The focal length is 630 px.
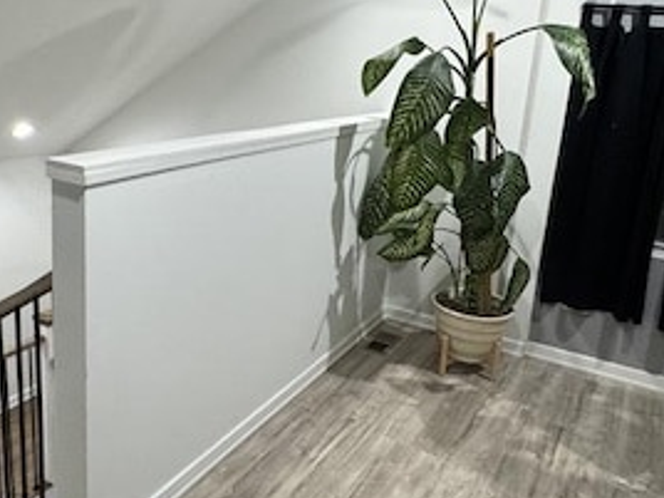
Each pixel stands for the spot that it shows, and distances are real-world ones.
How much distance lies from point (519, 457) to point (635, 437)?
0.61 m

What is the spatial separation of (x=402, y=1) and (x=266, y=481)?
8.42 ft

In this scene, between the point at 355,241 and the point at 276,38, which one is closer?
the point at 355,241

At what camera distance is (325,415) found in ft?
9.16

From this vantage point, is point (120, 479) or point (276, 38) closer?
point (120, 479)

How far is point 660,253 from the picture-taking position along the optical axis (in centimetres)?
334

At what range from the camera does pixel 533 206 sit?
3.44 m

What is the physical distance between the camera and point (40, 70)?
323cm

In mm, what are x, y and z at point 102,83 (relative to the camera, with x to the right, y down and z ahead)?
(-1490, -1068, 3832)

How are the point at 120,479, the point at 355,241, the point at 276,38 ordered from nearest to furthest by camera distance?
the point at 120,479
the point at 355,241
the point at 276,38

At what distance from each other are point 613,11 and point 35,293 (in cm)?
286

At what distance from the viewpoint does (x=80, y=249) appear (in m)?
1.57

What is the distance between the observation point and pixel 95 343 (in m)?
1.68

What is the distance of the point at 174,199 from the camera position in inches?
72.3

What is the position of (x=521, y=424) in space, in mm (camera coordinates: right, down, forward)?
(783, 750, 2941)

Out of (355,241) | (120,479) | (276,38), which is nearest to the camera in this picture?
(120,479)

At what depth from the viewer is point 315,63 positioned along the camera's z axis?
3777mm

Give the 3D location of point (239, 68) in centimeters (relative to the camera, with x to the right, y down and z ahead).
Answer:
(-64, -119, 402)

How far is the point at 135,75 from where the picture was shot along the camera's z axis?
4.00m

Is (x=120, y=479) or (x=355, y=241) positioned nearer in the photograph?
(x=120, y=479)

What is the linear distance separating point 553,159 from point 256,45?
1.89 meters

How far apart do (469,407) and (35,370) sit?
74.2 inches

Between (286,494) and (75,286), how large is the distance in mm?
1134
